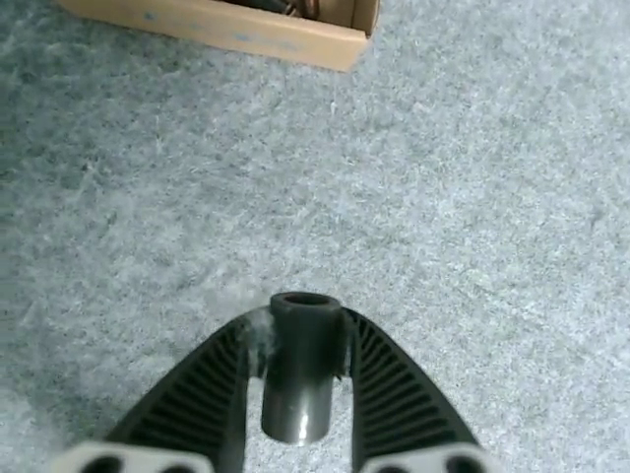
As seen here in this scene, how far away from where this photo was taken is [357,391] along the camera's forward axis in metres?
0.093

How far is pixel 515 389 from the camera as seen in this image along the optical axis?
299mm

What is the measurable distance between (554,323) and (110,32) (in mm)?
324

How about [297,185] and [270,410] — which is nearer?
[270,410]

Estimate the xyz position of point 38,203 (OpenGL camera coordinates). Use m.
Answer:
(-0.155, 0.018, -0.241)

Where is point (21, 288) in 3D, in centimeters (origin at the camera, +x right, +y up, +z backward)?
(-16.7, -2.8, -24.4)

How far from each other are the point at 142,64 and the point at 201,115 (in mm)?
41

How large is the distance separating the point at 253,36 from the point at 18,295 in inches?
7.44

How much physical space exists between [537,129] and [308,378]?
24.8cm

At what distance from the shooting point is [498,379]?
0.972ft

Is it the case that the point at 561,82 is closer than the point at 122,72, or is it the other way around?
the point at 122,72

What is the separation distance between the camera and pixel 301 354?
4.28 inches

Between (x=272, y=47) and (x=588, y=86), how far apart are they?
20.5 centimetres

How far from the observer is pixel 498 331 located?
0.293 metres

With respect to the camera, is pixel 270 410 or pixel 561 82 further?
pixel 561 82

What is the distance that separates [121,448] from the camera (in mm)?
69

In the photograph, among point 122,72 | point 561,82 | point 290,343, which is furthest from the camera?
point 561,82

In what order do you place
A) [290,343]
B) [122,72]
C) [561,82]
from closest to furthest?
[290,343] < [122,72] < [561,82]

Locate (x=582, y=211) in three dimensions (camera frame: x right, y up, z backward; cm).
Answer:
(17.1, 1.7, -29.6)

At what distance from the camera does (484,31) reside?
0.274 meters

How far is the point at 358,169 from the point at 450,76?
81mm

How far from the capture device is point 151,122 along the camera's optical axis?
247 mm

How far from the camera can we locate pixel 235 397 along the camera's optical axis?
9.0cm
